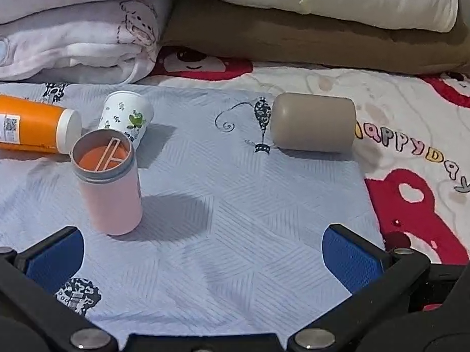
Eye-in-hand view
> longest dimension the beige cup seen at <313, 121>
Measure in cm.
About 11.2 cm.
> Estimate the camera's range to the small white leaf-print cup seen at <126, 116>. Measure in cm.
About 47.0 cm.
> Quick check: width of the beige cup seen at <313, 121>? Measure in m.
About 0.076 m.
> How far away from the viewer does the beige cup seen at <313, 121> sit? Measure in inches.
About 18.3 in.
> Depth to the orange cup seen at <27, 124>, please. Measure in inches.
About 17.7 in.
